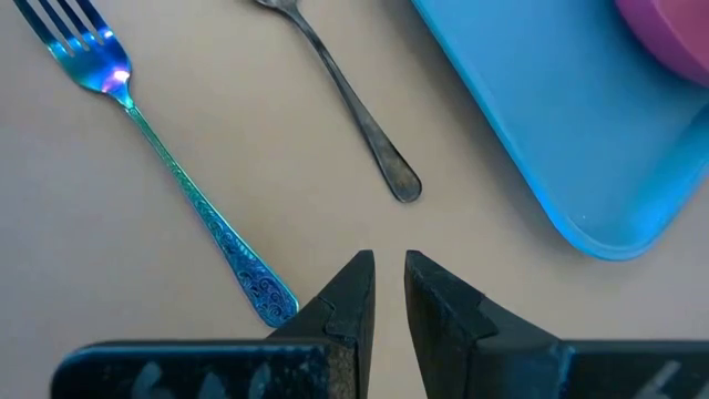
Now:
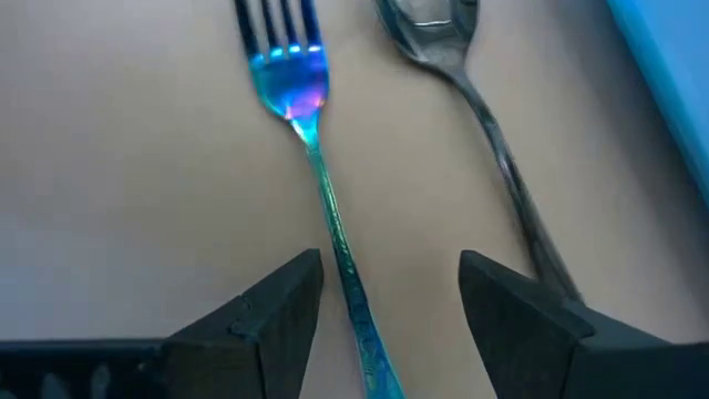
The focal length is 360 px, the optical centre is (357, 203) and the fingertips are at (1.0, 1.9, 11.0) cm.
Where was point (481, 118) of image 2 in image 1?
[316, 47]
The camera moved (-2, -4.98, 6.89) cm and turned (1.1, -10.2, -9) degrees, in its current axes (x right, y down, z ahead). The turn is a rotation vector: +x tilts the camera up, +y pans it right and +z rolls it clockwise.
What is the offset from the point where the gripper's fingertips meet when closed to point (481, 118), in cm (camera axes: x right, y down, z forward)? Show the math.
In image 1: (316, 47)
Lens distortion: small
Without the rotation = (316, 47) rotated by (-1.1, 10.2, 9) degrees = (404, 55)
Parallax in x = 404 − 481 = -77 px
Pixels from centre = 404 − 357 = 47 px
Depth = (focal length × move right − pixels from centre × move ahead) / parallax = (360 × (-2) − 47 × 6.89) / (-77) = (-720 − 323.83) / (-77) = -1043.83 / (-77) = 13.6 cm
Right of the camera = (x − centre x) × depth / focal length = (481 − 357) × 13.6 / 360 = 4.7 cm
Down from the camera = (y − centre y) × depth / focal length = (118 − 203) × 13.6 / 360 = -3.2 cm
Offset = (right, down, depth) − fingertips = (4.7, -3.2, 13.6) − (1.0, 1.9, 11.0) = (3.7, -5.1, 2.6) cm
Between the fingers? no
